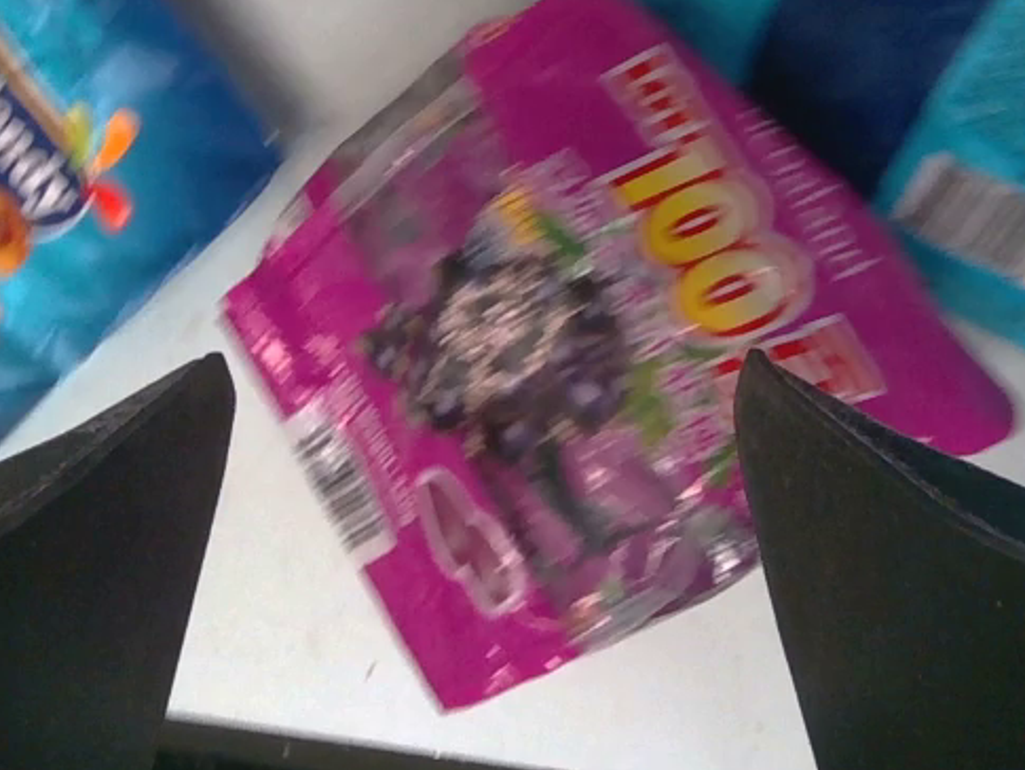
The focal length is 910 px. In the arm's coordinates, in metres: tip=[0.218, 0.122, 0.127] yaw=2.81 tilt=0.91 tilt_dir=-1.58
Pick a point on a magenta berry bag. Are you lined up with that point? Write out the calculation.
Magenta berry bag: pixel (580, 383)
Spot straight below the gripper: (578, 343)
Error right in the image ≈ 0.001 m
Error up in the image ≈ -0.008 m
Image right, in the arm's axes = (cos(yaw), sin(yaw)) = (cos(2.81), sin(2.81)) = (-0.946, 0.326)
Image up, in the arm's axes = (-sin(yaw), cos(yaw)) = (-0.326, -0.946)
Move = error right × image right + error up × image up = 0.001 × (-0.946, 0.326) + (-0.008) × (-0.326, -0.946) = (0.002, 0.008) m
Target = tip + move = (0.218, 0.122) + (0.002, 0.008) = (0.220, 0.130) m
Distance to move = √(0.002² + 0.008²) = 0.008 m
Lined up (within 0.02 m)? 0.008 < 0.02, so yes
